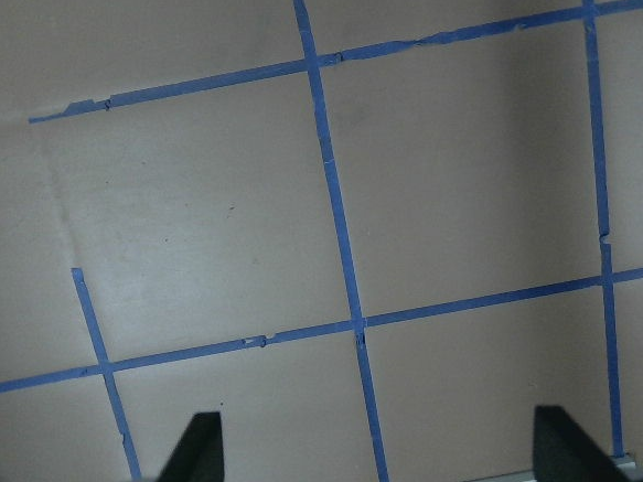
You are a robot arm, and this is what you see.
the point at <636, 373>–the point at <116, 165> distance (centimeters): 53.3
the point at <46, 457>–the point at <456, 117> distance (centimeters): 51.8
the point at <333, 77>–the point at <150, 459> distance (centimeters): 41.3
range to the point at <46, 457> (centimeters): 52.5
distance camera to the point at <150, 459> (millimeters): 524
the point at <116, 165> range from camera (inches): 18.1
